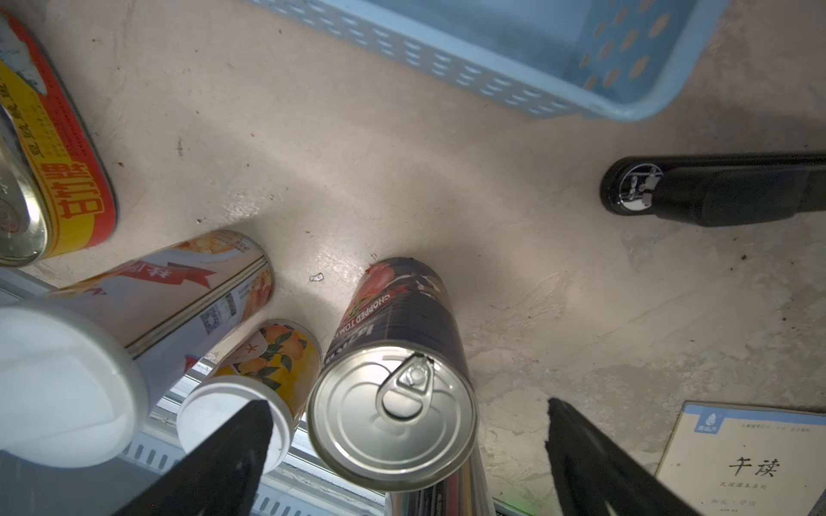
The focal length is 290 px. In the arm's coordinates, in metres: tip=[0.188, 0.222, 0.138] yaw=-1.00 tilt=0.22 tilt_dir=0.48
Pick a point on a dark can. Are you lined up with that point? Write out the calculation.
Dark can: pixel (393, 420)
Going straight down, the gripper lands at: (408, 370)
Offset right in the picture ~ -0.006 m
Offset up in the picture ~ -0.022 m
Picture right, in the arm's axes = (cos(yaw), sin(yaw)) = (cos(-1.00), sin(-1.00)) = (0.540, -0.841)
Picture up, in the arm's axes = (-sin(yaw), cos(yaw)) = (0.841, 0.540)
Move = offset right * picture right + offset up * picture up = -0.006 * (0.540, -0.841) + (-0.022) * (0.841, 0.540) = (-0.022, -0.007) m
Target = tip + move = (0.188, 0.222) + (-0.022, -0.007) = (0.166, 0.215) m
Distance to move = sqrt((-0.022)**2 + (-0.007)**2) = 0.023 m
Lined up (within 0.02 m)? 0.023 >= 0.02, so no
